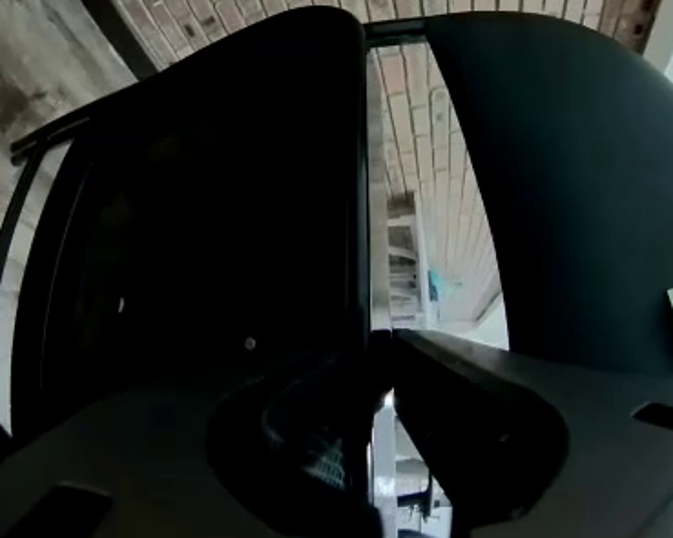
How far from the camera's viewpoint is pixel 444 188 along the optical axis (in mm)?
984

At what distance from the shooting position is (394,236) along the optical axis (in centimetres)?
104.5

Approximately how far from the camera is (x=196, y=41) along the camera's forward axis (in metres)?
0.50

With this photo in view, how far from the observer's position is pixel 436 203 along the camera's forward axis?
3.569 ft

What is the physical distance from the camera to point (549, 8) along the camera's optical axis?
30.7cm

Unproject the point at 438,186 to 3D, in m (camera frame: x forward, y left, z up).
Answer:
(0.974, -0.392, 0.307)

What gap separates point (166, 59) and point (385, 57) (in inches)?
23.07

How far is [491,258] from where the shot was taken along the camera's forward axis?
5.354ft

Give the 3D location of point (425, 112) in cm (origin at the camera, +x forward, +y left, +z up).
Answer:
(65.0, -24.4, 43.1)

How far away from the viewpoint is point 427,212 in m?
1.16

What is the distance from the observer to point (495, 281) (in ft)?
7.00

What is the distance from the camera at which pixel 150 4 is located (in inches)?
15.86

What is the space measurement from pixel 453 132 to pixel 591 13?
503 millimetres

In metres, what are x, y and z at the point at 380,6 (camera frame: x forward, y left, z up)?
(0.395, -0.074, 0.533)
